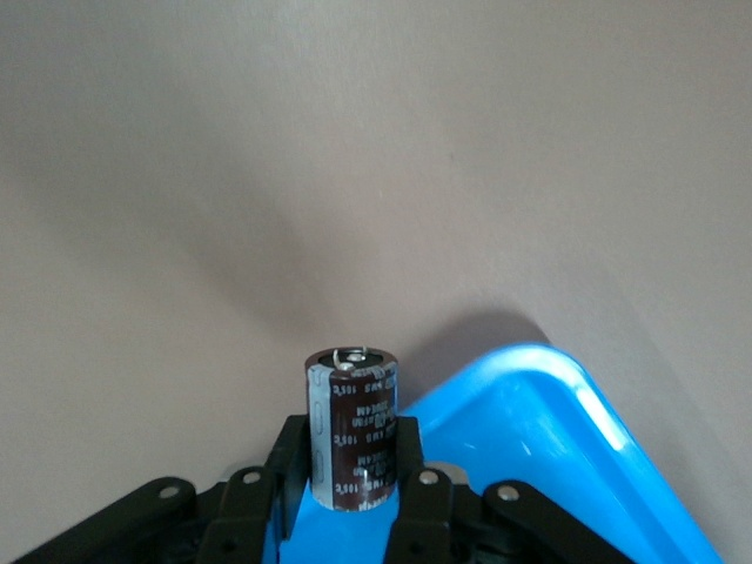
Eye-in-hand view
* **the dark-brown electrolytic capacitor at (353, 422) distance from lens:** 13.7cm
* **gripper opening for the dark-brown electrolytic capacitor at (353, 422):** 2.7cm
